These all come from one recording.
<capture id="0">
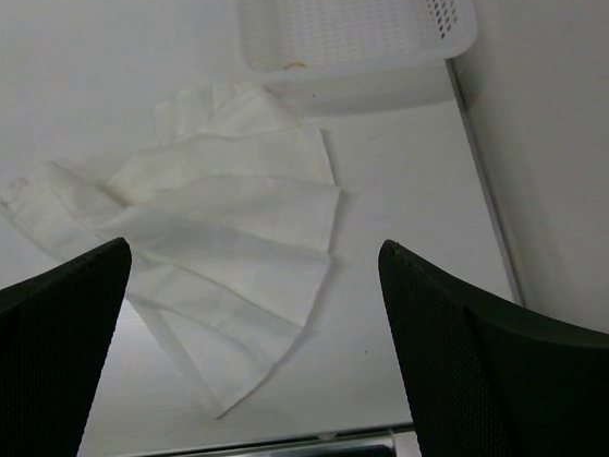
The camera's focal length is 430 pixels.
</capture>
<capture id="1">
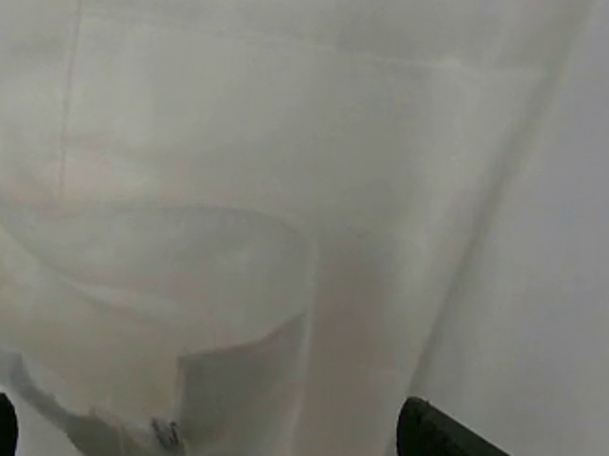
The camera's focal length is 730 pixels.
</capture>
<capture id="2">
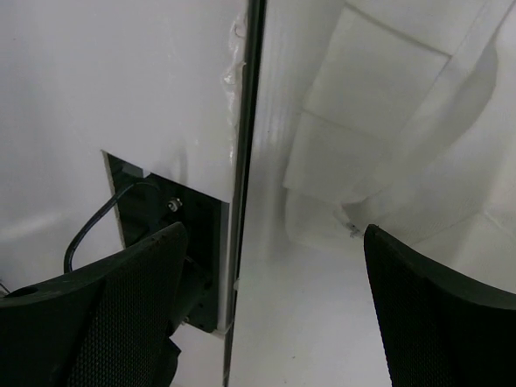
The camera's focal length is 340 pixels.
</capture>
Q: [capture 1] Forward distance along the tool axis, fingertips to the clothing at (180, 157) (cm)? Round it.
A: The approach-axis offset between the TCP and the clothing at (180, 157) is 8 centimeters.
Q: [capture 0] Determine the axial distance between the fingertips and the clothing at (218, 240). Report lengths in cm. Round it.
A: In the gripper's forward direction, the gap from the tips to the clothing at (218, 240) measures 18 centimeters.
